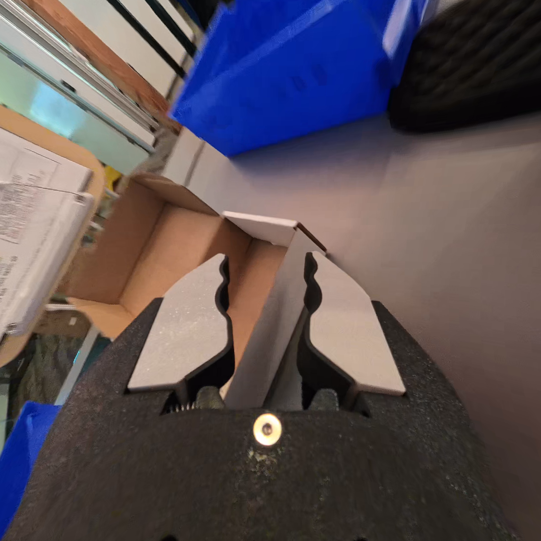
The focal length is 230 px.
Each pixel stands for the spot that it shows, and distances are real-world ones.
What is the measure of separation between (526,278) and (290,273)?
13.8cm

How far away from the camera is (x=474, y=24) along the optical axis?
0.573 feet

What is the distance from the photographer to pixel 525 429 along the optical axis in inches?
4.33

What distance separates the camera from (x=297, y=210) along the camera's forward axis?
0.252m

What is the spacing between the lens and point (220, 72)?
0.368 meters

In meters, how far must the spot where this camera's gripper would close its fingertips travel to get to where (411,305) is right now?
0.104

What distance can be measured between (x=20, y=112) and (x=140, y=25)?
3.435m

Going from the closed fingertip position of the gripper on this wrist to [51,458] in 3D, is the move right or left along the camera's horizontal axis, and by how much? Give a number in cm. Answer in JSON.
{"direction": "left", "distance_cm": 4.5}

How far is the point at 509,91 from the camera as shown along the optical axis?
0.484ft

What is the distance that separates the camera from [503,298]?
5.12 inches

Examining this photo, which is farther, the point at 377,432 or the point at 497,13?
the point at 497,13

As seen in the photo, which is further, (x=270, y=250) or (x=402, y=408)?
(x=270, y=250)

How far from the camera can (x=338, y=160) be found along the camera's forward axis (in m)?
0.241

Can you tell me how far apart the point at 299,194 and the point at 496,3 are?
19.7 cm

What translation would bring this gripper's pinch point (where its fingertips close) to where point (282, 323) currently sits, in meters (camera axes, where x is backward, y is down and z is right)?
(-0.044, 0.052, 0.011)

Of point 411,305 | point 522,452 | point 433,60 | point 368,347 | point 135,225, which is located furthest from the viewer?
point 135,225

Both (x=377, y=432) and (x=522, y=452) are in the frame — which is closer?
(x=377, y=432)

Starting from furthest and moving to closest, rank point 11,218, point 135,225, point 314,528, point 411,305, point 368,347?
point 11,218
point 135,225
point 411,305
point 368,347
point 314,528

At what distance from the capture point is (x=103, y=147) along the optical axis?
12.181 feet

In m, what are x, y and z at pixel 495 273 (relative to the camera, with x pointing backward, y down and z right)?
(-0.136, 0.002, 0.134)

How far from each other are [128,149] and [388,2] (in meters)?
4.535

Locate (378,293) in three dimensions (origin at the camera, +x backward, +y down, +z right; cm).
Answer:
(-17.2, 1.7, 8.2)

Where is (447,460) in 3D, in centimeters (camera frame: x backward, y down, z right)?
(-4.8, 4.1, 3.8)

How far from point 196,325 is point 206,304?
0.036 feet

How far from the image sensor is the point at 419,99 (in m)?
0.184

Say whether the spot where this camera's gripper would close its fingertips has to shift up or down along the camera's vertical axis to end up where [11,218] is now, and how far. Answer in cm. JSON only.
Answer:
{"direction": "up", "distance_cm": 6.0}

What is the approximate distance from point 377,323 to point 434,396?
26 millimetres
